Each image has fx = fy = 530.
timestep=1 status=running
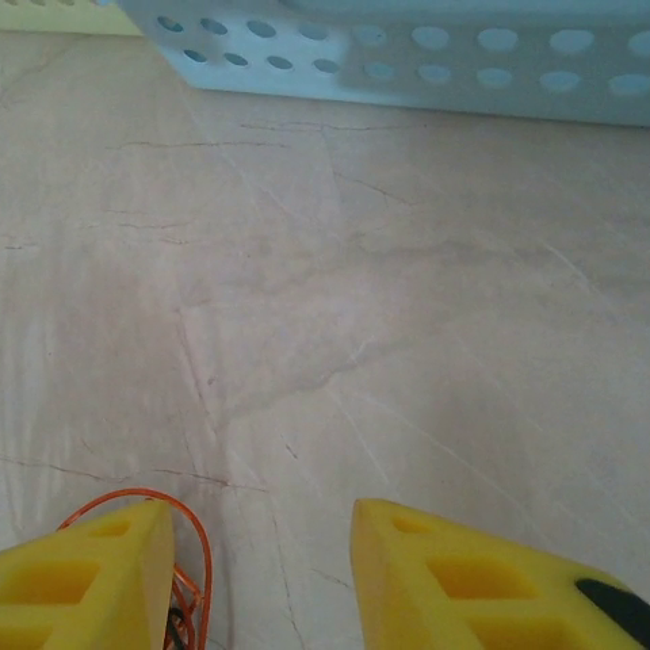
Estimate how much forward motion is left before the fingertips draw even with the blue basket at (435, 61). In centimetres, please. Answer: 7.8 centimeters
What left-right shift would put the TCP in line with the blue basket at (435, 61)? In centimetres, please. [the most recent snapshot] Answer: right 4.3 centimeters
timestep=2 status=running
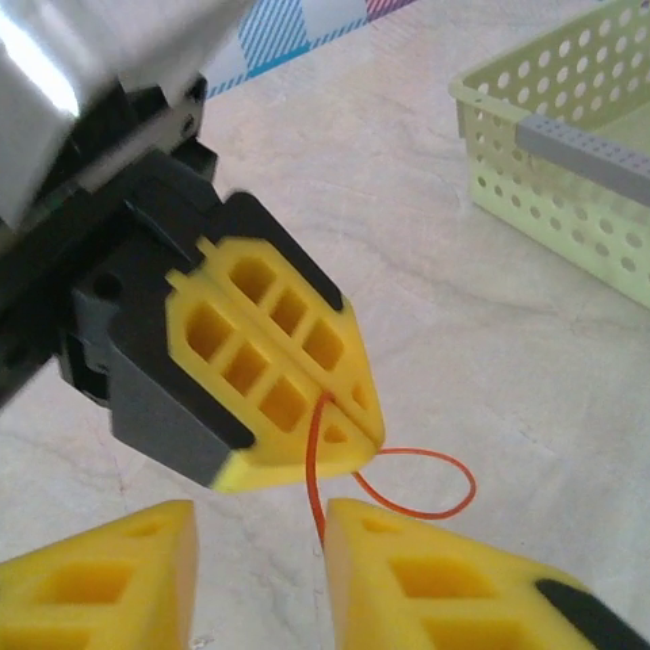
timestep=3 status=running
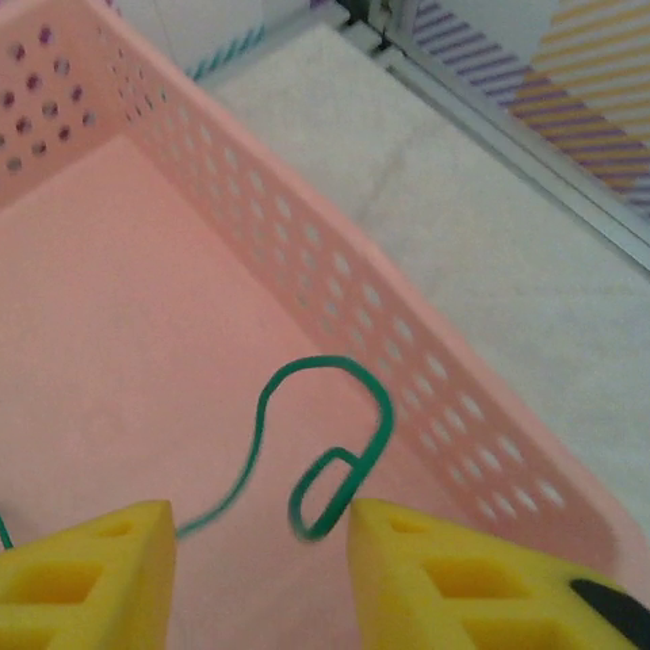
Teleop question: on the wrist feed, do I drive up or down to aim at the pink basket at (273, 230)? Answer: up
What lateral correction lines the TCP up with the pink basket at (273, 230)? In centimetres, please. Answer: right 0.6 centimeters
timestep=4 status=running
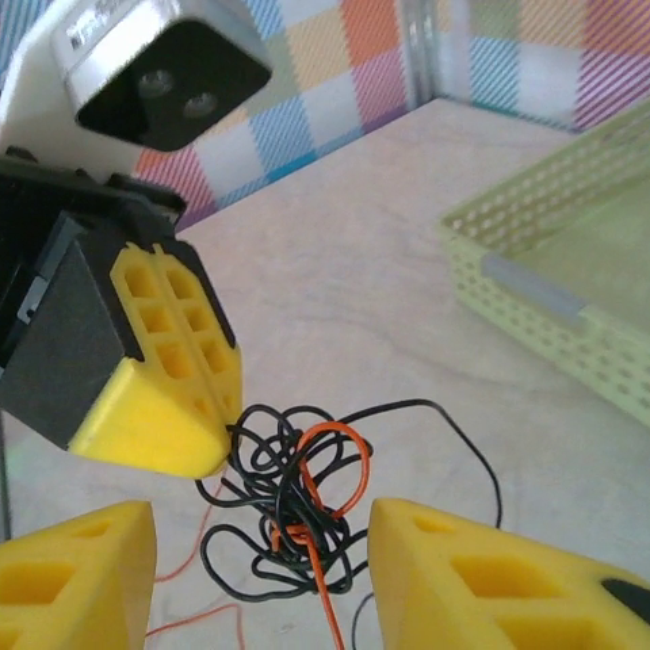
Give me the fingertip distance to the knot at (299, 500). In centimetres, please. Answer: 5.2 centimeters
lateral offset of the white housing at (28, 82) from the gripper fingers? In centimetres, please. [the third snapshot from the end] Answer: left 3.0 centimeters
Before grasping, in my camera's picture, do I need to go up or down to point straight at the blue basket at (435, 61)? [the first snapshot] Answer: up
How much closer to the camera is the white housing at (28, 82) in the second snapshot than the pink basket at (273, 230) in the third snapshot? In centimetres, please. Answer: 13.3 centimeters
